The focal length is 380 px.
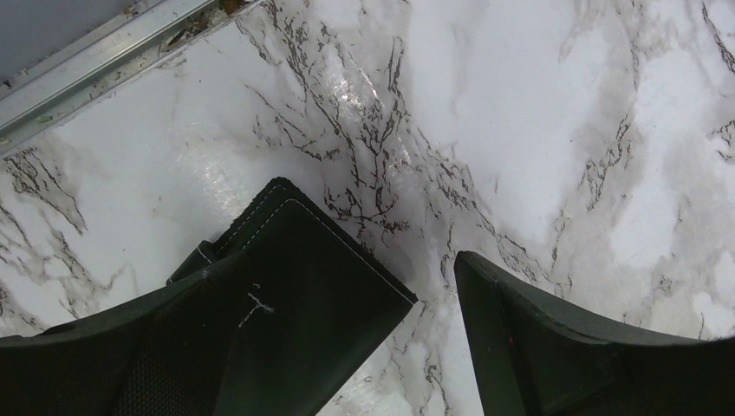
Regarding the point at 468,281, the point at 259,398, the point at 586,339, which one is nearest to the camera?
the point at 586,339

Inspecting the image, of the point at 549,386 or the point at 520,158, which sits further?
the point at 520,158

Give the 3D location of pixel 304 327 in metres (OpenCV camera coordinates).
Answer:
(-0.027, 0.047, 0.153)

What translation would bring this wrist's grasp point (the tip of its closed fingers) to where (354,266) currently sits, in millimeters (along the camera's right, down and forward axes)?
(0, 3, 3)

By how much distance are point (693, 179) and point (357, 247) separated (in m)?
0.153

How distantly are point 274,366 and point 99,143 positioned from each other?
11.6 cm

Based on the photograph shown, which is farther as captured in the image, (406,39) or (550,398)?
(406,39)

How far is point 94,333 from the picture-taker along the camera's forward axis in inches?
2.71

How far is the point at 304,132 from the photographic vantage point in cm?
15.5

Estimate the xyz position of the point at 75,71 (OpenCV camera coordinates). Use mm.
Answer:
(-118, -56, 148)

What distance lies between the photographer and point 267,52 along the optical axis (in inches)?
5.86

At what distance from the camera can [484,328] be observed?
0.374 feet

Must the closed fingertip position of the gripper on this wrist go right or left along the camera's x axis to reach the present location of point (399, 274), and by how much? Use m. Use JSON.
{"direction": "right", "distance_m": 0.020}

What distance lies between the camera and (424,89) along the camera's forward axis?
154 mm

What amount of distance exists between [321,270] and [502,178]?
0.086 m

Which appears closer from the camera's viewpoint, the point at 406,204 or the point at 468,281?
the point at 468,281

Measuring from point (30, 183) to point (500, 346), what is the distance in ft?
0.624

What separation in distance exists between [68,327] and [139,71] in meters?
0.112

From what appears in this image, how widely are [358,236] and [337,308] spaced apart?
0.105 ft

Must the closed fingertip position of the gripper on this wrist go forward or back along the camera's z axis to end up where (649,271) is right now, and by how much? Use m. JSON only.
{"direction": "forward", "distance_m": 0.024}

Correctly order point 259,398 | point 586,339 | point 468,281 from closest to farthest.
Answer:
point 586,339 < point 468,281 < point 259,398

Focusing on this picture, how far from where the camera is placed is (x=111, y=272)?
0.533 feet

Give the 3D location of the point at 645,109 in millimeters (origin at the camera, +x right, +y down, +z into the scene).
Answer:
(118, -44, 159)

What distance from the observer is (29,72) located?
149mm

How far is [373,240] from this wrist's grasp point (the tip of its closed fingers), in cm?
1.9

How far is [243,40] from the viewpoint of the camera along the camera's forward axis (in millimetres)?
148

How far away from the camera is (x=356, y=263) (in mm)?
152
